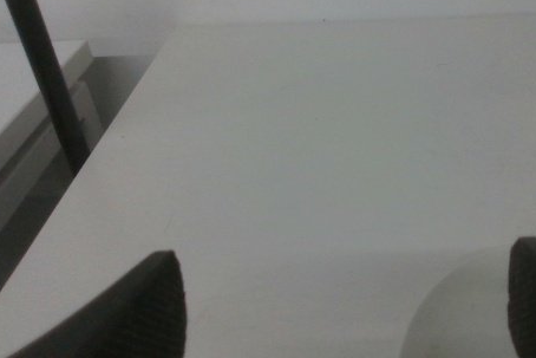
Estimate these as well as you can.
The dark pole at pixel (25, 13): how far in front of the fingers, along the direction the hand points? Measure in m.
approximately 0.284 m
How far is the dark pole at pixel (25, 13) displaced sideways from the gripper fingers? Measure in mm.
left: 218 mm
